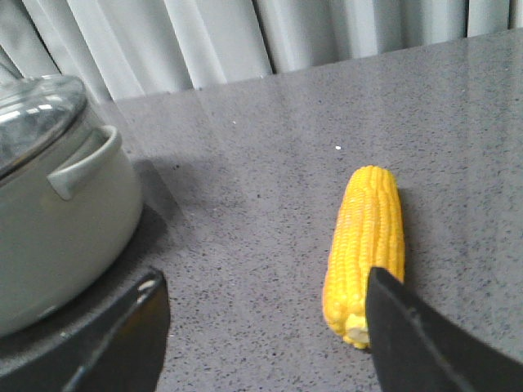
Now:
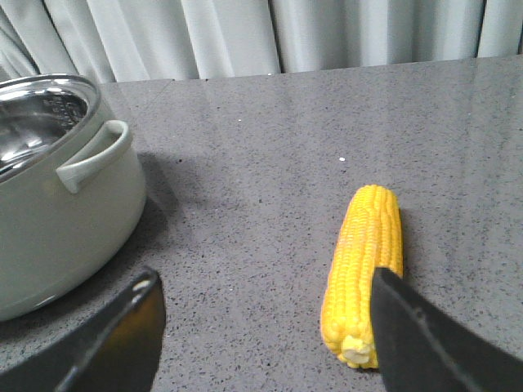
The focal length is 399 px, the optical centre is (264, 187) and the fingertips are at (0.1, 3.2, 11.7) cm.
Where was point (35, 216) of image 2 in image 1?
[29, 225]
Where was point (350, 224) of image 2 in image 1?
[348, 205]
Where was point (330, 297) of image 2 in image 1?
[330, 278]
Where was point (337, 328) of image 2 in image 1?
[339, 308]
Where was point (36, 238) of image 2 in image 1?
[31, 248]
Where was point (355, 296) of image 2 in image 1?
[355, 274]
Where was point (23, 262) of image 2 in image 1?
[20, 272]
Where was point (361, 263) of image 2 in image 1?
[360, 240]
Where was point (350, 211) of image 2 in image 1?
[347, 193]
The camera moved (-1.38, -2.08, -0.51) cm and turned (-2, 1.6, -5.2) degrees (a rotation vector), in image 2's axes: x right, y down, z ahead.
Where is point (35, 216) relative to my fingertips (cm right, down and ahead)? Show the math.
Same point in image 1: (29, 225)
Lens distortion: small
With the camera's turn undone = (29, 225) rotated by (2, -1.6, 5.2) degrees = (12, 189)
Shift in y = 189 - 216 = -27 px
Pixels from centre = 189 - 187 = 2 px
Depth = (focal length * move down - pixels from centre * move ahead) / shift = (399 * (-2.08) - 2 * (-0.51)) / (-27) = (-829.92 - (-1.02)) / (-27) = -828.9 / (-27) = 30.7 cm
Right of the camera: about -17.4 cm
Down from the camera: about 2.2 cm
From the fingertips = (right, down, depth) - fingertips = (-17.4, 2.2, 30.7) - (0.1, 3.2, 11.7) = (-17.5, -1.0, 19.0) cm
Would closing now pinch that exact spot? no
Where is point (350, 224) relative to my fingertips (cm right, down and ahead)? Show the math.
Same point in image 1: (348, 205)
Lens distortion: small
With the camera's turn undone = (348, 205) rotated by (2, -1.6, 5.2) degrees = (335, 198)
Shift in y = 198 - 224 = -26 px
Pixels from centre = 198 - 187 = 11 px
Depth = (focal length * move down - pixels from centre * move ahead) / shift = (399 * (-2.08) - 11 * (-0.51)) / (-26) = (-829.92 - (-5.61)) / (-26) = -824.31 / (-26) = 31.7 cm
Right of the camera = (x - centre x) * depth / focal length = (350 - 264) * 31.7 / 399 = 6.8 cm
Down from the camera = (y - centre y) * depth / focal length = (224 - 187) * 31.7 / 399 = 2.9 cm
From the fingertips = (right, down, depth) - fingertips = (6.8, 2.9, 31.7) - (0.1, 3.2, 11.7) = (6.7, -0.3, 20.0) cm
Would closing now pinch that exact spot? no
